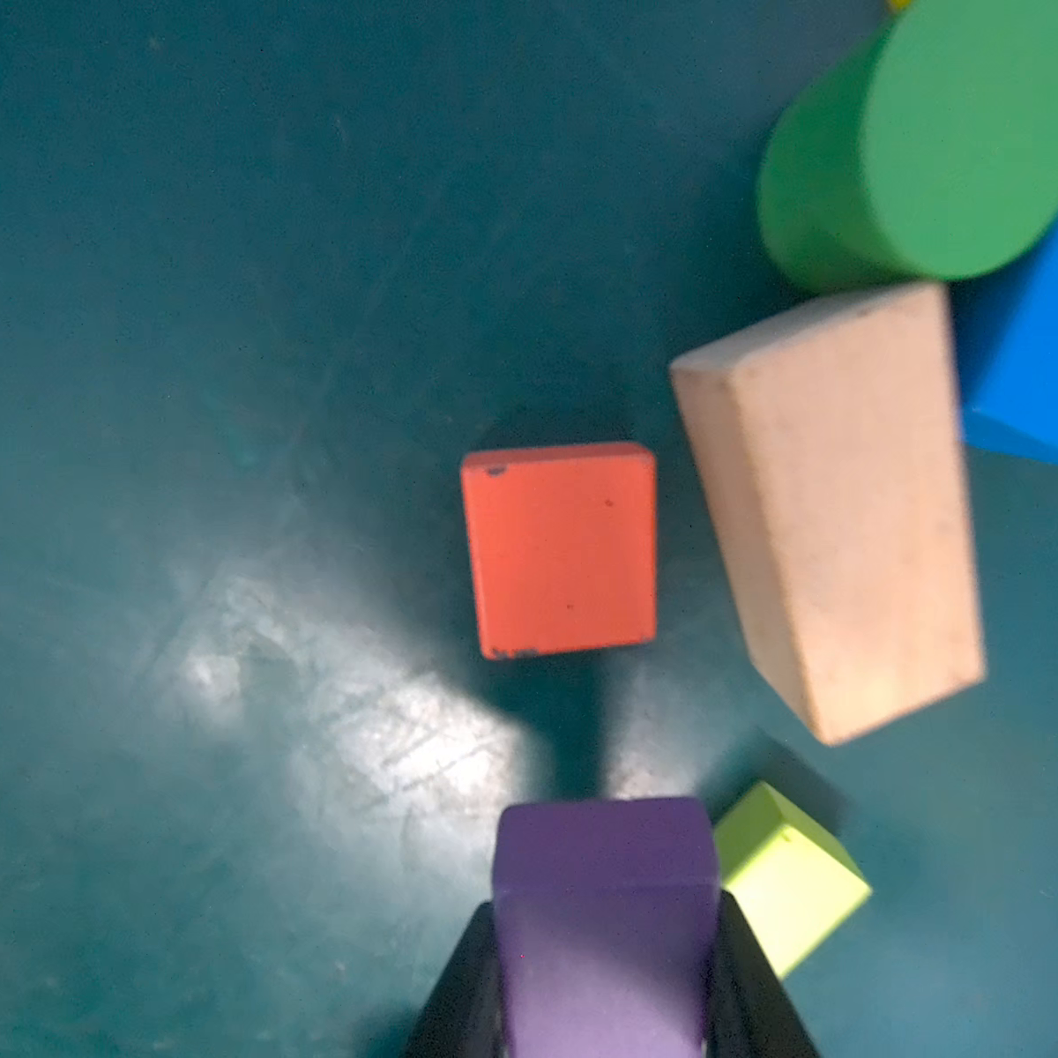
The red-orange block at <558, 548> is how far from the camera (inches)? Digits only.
3.7
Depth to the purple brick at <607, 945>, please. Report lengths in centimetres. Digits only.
7.8
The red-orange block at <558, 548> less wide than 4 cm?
Yes.
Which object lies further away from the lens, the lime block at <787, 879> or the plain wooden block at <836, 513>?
lime block
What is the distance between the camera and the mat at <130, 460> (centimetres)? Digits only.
9.5
